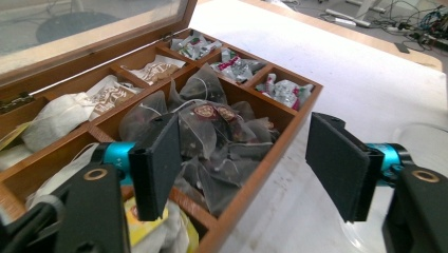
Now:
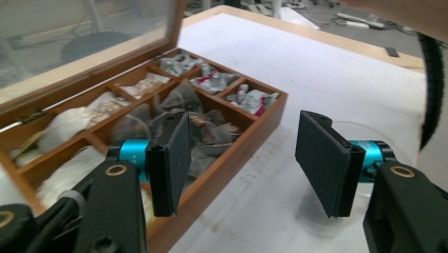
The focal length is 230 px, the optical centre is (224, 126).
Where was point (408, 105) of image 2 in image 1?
[432, 103]
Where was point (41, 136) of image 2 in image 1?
[28, 129]
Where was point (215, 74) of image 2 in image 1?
[237, 60]
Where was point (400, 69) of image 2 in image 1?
[417, 65]
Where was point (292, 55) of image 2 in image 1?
[306, 45]
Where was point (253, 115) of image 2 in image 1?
[290, 109]
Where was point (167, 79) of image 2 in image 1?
[182, 63]
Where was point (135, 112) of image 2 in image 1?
[149, 101]
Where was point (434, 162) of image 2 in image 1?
hidden
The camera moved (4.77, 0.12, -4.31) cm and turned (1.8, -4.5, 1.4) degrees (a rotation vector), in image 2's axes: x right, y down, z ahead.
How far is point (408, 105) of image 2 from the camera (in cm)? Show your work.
In image 1: (432, 103)
Lens distortion: small
With the camera's turn undone = (432, 103) rotated by (-1.8, 4.5, -1.4) degrees = (466, 103)
Shift in x = 466 - 408 = 58 px
Pixels from centre = 466 - 224 = 242 px
Depth = (focal length * move right - pixels from centre * move ahead) / shift = (230 * 4.77 - 242 * (-4.31)) / 58 = (1097.1 - (-1043.02)) / 58 = 2140.12 / 58 = 36.9 cm
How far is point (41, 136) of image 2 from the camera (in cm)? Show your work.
In image 1: (28, 129)
Lens distortion: small
With the camera's turn undone = (28, 129) rotated by (-1.8, 4.5, -1.4) degrees = (57, 140)
Shift in x = 57 - 41 = 16 px
Pixels from centre = 57 - 224 = -167 px
Depth = (focal length * move right - pixels from centre * move ahead) / shift = (230 * 4.77 - (-167) * (-4.31)) / 16 = (1097.1 - 719.77) / 16 = 377.33 / 16 = 23.6 cm
